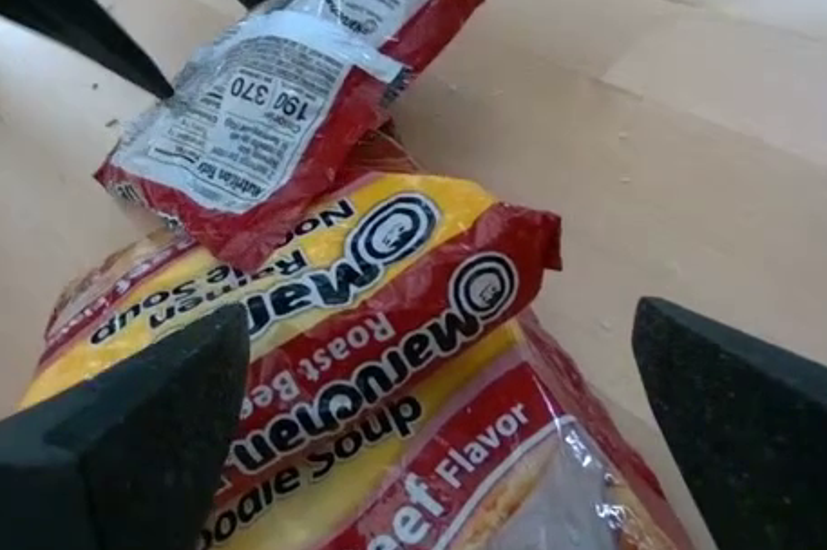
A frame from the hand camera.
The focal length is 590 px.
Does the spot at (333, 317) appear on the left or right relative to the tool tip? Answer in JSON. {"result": "left"}
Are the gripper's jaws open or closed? Open.
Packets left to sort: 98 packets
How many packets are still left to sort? 98 packets
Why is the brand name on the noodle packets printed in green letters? It's black, not green.
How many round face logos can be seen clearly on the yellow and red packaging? There are two round face logos clearly visible.
